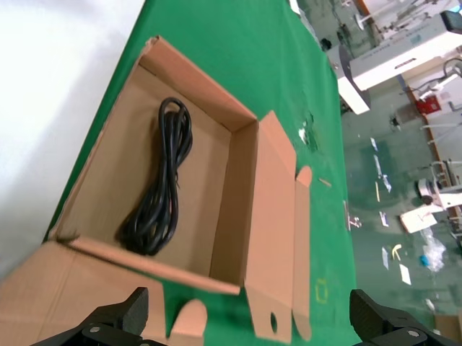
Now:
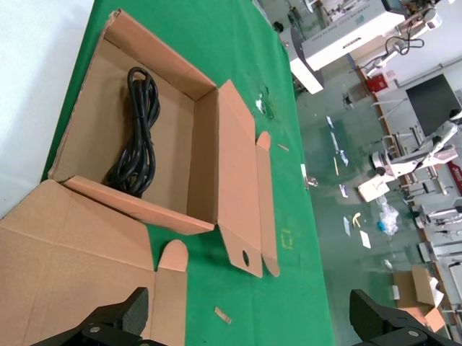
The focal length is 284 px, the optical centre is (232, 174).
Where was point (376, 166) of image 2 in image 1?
[422, 194]
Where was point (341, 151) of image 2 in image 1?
[384, 175]
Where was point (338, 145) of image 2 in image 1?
[381, 170]
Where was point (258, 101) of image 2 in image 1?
[302, 130]
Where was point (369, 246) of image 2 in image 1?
[409, 282]
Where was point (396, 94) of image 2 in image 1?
[450, 118]
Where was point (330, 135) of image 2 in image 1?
[373, 157]
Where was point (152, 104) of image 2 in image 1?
[184, 138]
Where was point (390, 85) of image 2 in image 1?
[443, 107]
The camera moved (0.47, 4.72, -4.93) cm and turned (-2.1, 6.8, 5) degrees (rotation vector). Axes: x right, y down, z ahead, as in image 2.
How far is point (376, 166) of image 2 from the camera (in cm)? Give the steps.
Same point in image 1: (422, 194)
Lens distortion: small
Corrected for the turn = (422, 194) rotated by (2.1, -6.8, -5) degrees = (377, 168)
Parallax in y = 168 − 166 = 2 px, too small to triangulate
Depth ≈ 512.6 cm
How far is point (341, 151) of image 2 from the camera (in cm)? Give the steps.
Same point in image 1: (384, 175)
Lens distortion: small
Corrected for the turn = (384, 175) rotated by (2.1, -6.8, -5) degrees = (342, 154)
Parallax in y = 154 − 151 = 3 px, too small to triangulate
Depth ≈ 409.4 cm
